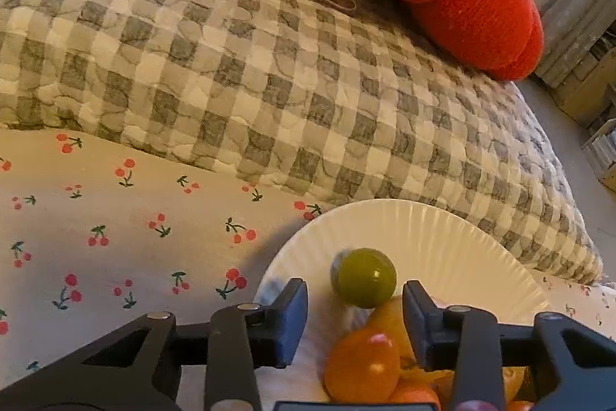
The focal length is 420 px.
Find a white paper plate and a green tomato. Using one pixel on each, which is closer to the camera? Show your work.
White paper plate: at (434, 246), depth: about 24.9 cm
Green tomato: at (363, 277), depth: about 19.4 cm
Depths: 19.4 < 24.9
Closer to the camera: green tomato
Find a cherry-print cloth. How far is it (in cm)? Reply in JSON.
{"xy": [54, 236], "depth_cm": 16.8}
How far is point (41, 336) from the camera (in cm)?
13.9
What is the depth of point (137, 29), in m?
0.198
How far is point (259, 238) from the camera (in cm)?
22.9
